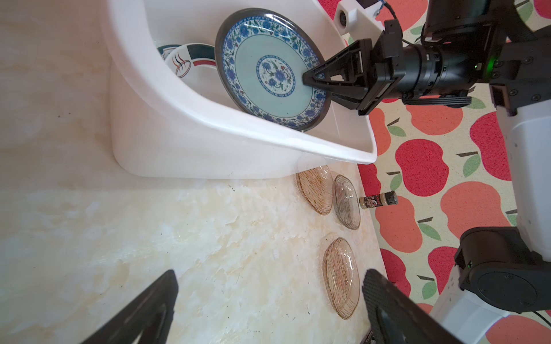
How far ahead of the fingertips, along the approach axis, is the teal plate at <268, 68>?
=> 20.1 cm.
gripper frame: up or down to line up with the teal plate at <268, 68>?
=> Up.
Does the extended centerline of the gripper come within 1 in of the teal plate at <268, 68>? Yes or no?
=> No.
